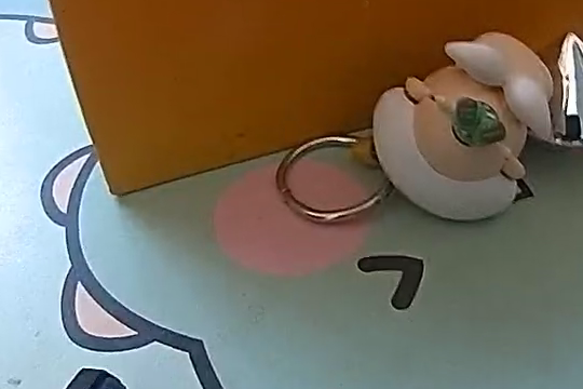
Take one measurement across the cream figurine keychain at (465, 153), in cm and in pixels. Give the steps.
True size ≈ 3.4 cm
Edge pixels: (417, 79), (501, 210)
Apparent size = √((501 - 417)² + (210 - 79)²) = 156 px
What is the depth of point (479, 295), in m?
0.136
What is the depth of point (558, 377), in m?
0.123
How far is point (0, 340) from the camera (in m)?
0.123
